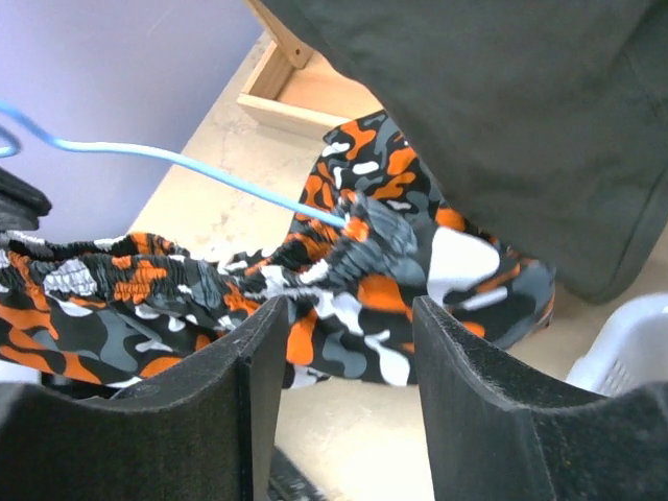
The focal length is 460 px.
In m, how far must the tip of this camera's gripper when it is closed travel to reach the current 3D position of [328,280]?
0.066

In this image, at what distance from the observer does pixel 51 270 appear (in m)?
0.260

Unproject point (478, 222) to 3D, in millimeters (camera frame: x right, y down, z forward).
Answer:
(100, -19, 310)

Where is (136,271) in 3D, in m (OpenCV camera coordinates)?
(-0.111, 0.012, 0.259)

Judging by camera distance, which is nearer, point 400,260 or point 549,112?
point 400,260

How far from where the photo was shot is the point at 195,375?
83 mm

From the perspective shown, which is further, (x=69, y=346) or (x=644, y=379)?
(x=644, y=379)

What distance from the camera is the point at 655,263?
1.196 feet

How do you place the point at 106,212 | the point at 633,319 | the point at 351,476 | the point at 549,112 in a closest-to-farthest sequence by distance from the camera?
the point at 633,319
the point at 549,112
the point at 351,476
the point at 106,212

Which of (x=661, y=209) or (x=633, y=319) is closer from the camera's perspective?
(x=633, y=319)

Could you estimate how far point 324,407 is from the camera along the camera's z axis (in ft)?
1.550

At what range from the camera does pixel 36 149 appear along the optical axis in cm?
66.4

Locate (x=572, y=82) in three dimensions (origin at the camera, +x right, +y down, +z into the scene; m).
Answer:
(0.167, -0.117, 0.309)

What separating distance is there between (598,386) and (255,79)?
0.562 meters

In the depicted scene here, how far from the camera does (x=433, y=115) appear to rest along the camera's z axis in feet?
0.792

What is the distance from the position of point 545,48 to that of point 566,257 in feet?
0.513

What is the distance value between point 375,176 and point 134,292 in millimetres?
268

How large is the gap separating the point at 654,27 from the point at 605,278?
0.191 metres

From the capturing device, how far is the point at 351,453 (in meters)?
0.440

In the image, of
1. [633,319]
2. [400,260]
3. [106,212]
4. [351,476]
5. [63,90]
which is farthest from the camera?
[106,212]

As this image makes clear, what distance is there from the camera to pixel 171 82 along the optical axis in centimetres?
75.2

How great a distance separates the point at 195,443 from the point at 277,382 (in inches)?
2.57

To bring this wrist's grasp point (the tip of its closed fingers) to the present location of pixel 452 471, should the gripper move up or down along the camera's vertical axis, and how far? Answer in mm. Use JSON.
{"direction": "down", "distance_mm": 26}

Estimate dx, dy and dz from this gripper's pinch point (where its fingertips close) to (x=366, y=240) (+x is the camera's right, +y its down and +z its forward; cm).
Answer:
(0.9, -2.2, 4.7)

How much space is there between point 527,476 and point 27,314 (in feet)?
1.006

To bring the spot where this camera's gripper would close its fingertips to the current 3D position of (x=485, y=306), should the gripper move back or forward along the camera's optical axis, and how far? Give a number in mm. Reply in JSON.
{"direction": "forward", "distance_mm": 59}

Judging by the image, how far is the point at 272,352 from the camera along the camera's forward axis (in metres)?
0.119
